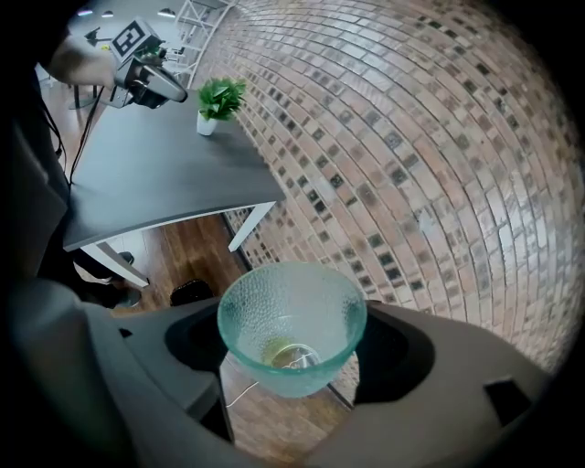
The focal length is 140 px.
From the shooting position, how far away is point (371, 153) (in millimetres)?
383

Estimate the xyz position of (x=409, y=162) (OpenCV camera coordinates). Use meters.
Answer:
(0.355, -0.206, 0.318)

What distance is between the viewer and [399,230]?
39.0 centimetres

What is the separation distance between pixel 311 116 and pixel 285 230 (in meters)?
0.542

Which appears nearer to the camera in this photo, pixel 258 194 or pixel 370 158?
pixel 370 158

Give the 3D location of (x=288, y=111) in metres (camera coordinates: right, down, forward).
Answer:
(-0.019, -0.547, 0.518)

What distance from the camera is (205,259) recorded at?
964 millimetres

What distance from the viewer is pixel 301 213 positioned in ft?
2.066

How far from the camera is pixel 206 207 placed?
38.2 cm

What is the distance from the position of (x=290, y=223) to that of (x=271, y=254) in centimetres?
27.3

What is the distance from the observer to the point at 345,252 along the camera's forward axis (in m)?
0.539

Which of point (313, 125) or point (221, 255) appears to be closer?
point (313, 125)

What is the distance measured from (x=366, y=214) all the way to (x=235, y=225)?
3.167 ft

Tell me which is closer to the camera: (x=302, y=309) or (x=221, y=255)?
(x=302, y=309)

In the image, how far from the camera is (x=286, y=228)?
28.10 inches

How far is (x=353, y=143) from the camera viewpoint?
16.10 inches

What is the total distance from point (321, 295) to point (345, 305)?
0.016 meters
